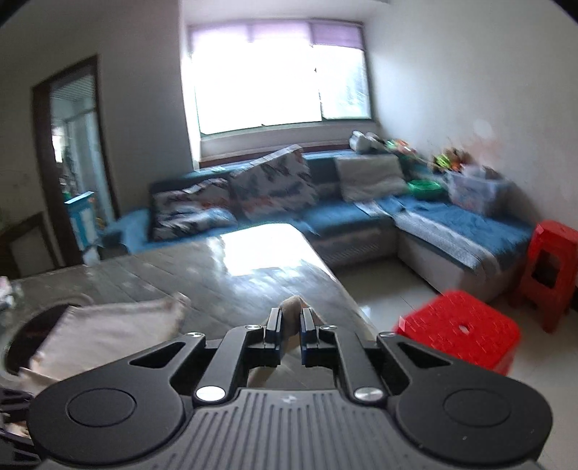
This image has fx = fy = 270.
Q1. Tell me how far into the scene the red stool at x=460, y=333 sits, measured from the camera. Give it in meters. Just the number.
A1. 0.496

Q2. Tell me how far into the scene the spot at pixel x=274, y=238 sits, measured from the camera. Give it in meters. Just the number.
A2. 0.637

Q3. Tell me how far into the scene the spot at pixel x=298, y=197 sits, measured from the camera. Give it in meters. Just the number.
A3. 2.047

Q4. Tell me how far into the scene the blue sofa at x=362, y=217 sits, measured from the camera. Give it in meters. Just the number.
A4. 1.695

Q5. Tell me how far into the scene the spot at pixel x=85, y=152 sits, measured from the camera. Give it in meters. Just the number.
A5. 3.167

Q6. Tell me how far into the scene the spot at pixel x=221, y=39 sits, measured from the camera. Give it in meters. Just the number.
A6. 2.279

